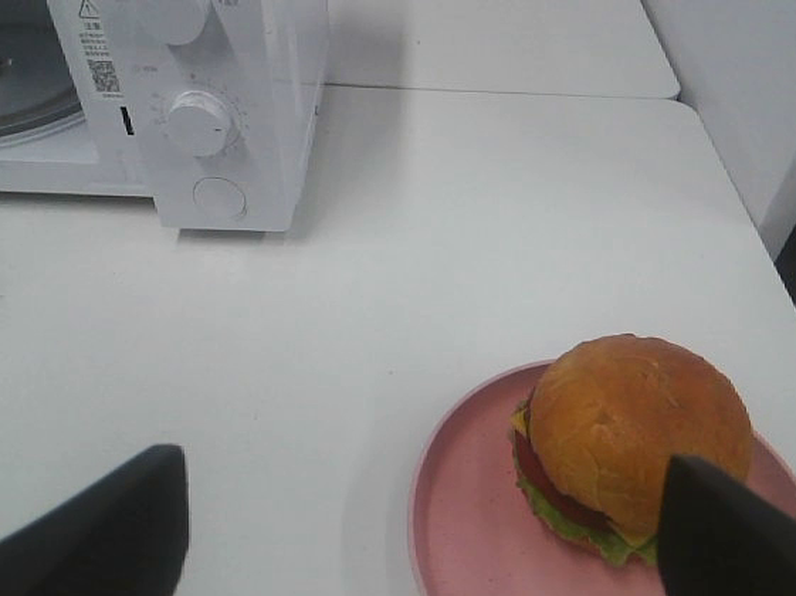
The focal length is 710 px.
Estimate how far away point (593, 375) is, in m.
0.311
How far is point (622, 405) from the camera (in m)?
0.298
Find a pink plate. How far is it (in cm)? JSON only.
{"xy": [474, 568], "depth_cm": 33.8}
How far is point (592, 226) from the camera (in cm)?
53.6
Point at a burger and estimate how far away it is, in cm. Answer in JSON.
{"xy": [633, 440], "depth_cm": 29.1}
